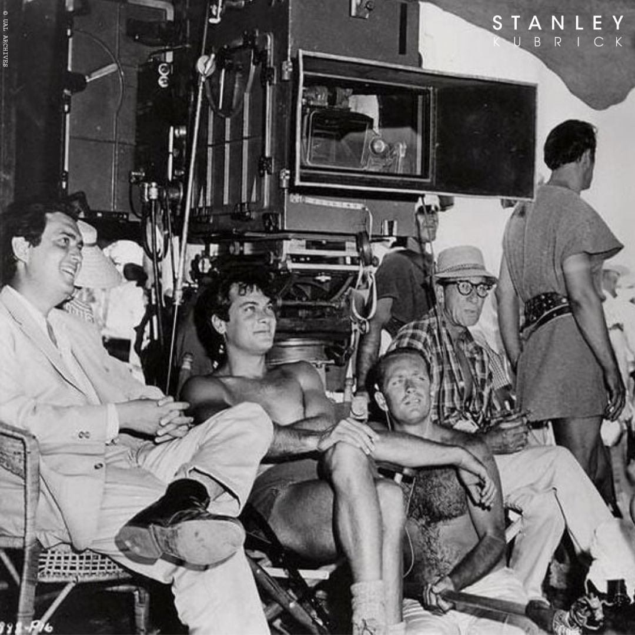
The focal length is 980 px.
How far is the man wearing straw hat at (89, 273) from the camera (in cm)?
369.3
